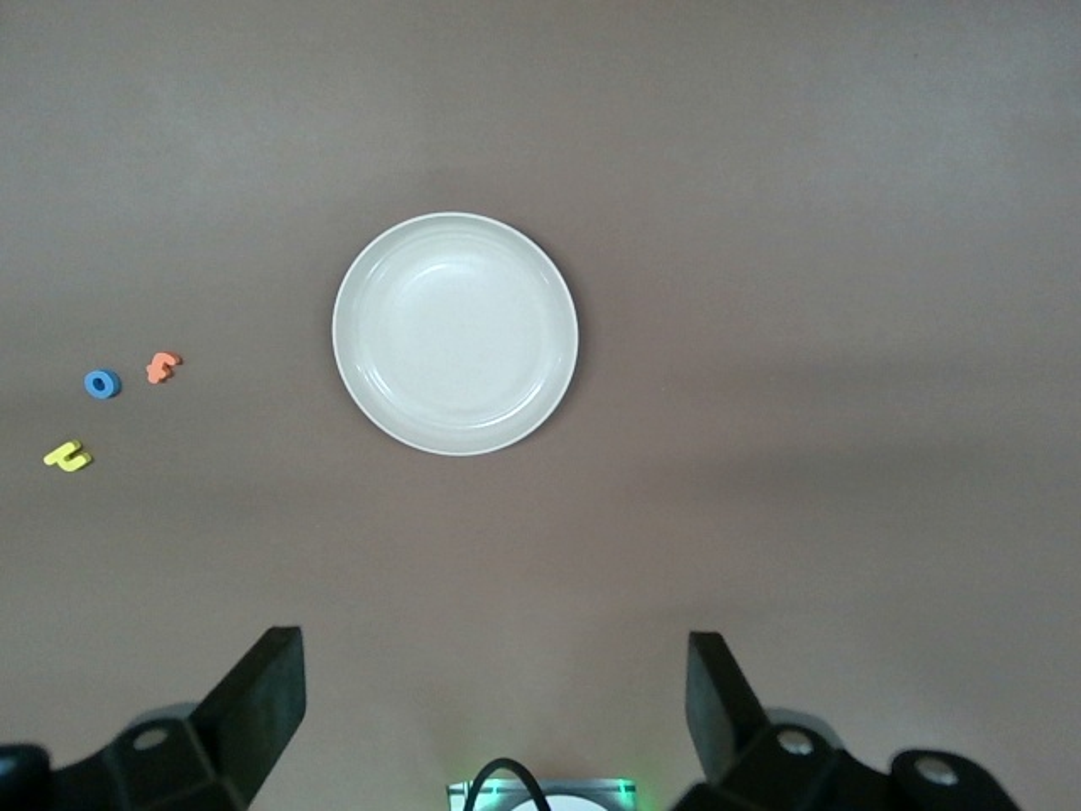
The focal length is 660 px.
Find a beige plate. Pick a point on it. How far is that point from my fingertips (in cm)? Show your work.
Where the fingertips would meet: at (501, 646), depth ≈ 16.4 cm
Beige plate: at (458, 332), depth ≈ 54.6 cm
Forward = object depth - fingertip depth = 54.6 - 16.4 = 38.2 cm
Right of the fingertips ≈ -6.1 cm
Down from the fingertips ≈ -12.3 cm
Distance = sqrt(forward^2 + right^2 + down^2) = sqrt(38.2^2 + (-6.1)^2 + (-12.3)^2) = 40.6 cm
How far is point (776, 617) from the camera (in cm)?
61.9
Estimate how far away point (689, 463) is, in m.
0.579
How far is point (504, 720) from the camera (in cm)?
65.9
